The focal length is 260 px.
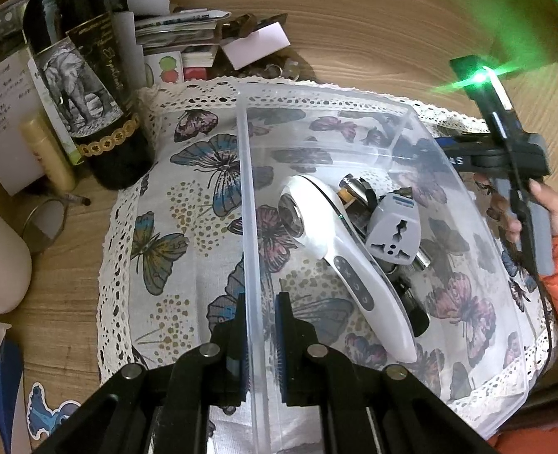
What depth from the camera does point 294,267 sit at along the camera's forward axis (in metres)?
0.181

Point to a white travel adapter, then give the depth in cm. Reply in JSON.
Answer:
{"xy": [393, 234], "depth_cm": 15.0}

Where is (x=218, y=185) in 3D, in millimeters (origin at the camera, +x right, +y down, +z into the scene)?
(-51, -36, 215)

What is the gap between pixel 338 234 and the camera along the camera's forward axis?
0.157 m

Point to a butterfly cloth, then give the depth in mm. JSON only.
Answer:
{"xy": [183, 226], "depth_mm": 191}

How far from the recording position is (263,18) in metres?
0.255

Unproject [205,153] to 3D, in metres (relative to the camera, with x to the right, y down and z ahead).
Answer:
(-0.070, -0.071, 0.231)

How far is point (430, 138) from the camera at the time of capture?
0.574 ft

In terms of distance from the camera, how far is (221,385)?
64 millimetres

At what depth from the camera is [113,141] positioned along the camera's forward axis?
0.568 feet

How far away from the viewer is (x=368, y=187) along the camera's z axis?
21.0cm

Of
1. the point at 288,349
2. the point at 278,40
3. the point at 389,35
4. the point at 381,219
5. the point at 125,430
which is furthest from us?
the point at 389,35

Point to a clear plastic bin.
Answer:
(449, 201)

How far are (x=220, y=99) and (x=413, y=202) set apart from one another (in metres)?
0.212

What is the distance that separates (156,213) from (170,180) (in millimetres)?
36

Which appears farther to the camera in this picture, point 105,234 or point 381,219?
point 105,234

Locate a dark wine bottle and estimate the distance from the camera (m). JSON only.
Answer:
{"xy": [87, 93], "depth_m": 0.128}

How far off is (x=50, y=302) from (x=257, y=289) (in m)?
0.199

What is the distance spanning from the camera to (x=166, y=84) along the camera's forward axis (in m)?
0.210

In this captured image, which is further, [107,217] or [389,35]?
[389,35]

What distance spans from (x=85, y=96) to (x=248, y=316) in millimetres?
186
